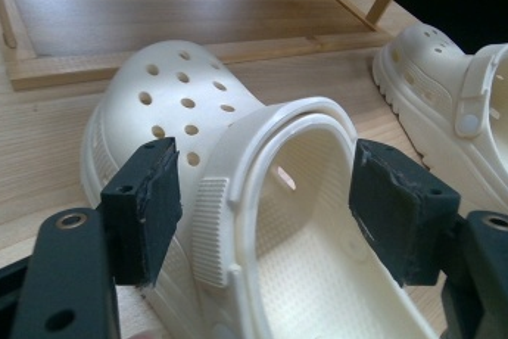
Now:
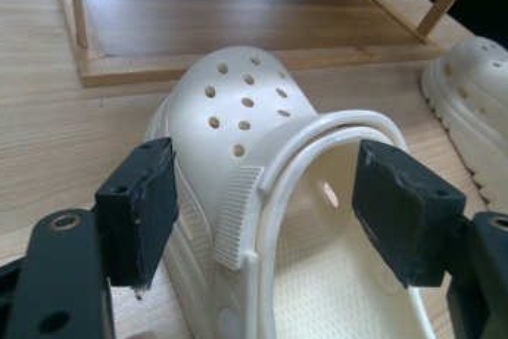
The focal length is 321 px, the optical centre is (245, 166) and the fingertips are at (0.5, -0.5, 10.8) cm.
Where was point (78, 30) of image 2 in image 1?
[4, 28]
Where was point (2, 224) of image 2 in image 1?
out of view
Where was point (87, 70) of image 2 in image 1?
[17, 71]
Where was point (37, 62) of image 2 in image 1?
out of view
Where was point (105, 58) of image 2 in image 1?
[38, 58]
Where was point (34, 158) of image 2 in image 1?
out of view
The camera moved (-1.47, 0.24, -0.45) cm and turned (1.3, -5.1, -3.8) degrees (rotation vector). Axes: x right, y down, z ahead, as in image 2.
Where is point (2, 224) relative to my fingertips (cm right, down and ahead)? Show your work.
Same point in image 1: out of view, so can't triangulate
Depth by eye: about 16.5 cm
Right of the camera: about -12.7 cm
Down from the camera: about 3.0 cm
From the fingertips = (right, down, depth) - fingertips = (-12.7, 3.0, 16.5) - (0.5, -0.5, 10.8) = (-13.2, 3.5, 5.7) cm
Between the fingers? no
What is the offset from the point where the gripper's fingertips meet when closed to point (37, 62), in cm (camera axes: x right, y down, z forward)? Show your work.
Same point in image 1: out of view, so can't triangulate
Depth by eye: about 23.9 cm
Right of the camera: about -15.7 cm
Down from the camera: about -7.9 cm
From the fingertips = (right, down, depth) - fingertips = (-15.7, -7.9, 23.9) - (0.5, -0.5, 10.8) = (-16.2, -7.4, 13.1) cm
Between the fingers? no
